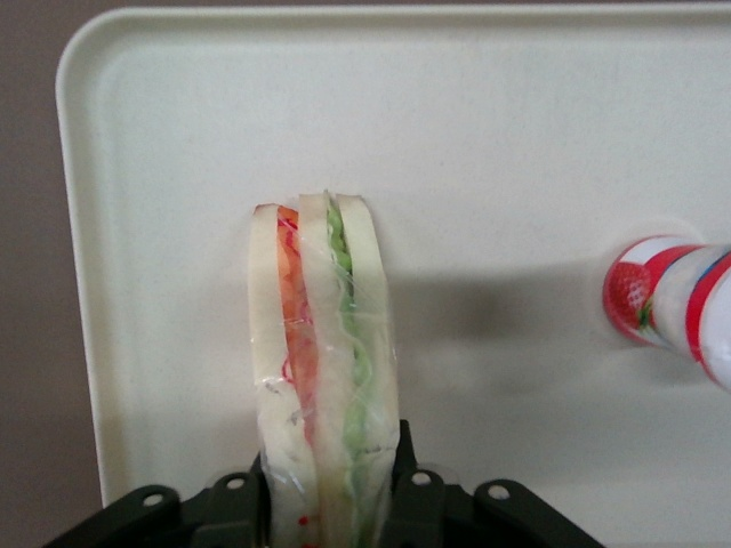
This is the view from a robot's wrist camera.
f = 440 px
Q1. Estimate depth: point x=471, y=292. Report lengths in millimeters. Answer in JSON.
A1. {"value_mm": 199}

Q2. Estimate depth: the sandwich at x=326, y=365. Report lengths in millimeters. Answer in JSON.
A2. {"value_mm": 127}

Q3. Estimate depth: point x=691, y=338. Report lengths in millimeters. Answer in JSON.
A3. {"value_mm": 144}

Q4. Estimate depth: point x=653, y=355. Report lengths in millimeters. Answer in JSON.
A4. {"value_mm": 205}

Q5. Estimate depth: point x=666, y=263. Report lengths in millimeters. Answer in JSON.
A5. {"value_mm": 167}

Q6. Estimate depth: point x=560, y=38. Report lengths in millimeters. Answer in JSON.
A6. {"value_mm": 184}

